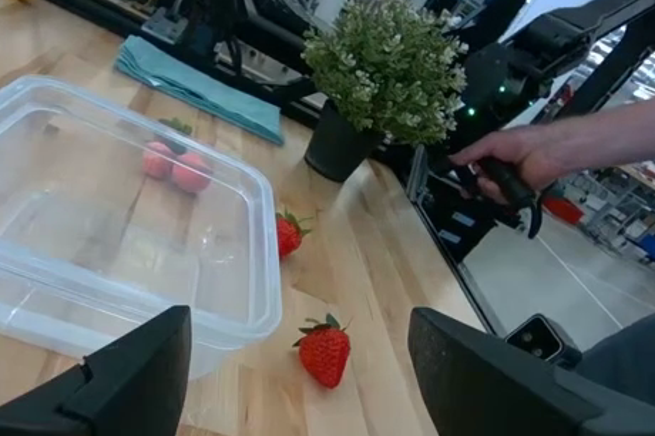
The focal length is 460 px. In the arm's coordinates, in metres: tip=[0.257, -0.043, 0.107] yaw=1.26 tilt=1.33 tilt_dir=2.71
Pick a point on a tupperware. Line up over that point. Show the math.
Tupperware: at (87, 99)
Going straight down, the gripper lands: below the image
Error right in the image ≈ -0.105 m
Error up in the image ≈ 0.232 m
Image right, in the arm's axes = (cos(yaw), sin(yaw)) = (cos(1.26), sin(1.26)) = (0.306, 0.952)
Image up, in the arm's axes = (-sin(yaw), cos(yaw)) = (-0.952, 0.306)
Move = error right * image right + error up * image up = -0.105 * (0.306, 0.952) + 0.232 * (-0.952, 0.306) = (-0.253, -0.029) m
Goal = tip + move = (0.257, -0.043) + (-0.253, -0.029) = (0.004, -0.072) m
Distance to move = sqrt((-0.253)^2 + (-0.029)^2) = 0.255 m
Lined up before the move (within 0.02 m)? 0.255 >= 0.02, so no
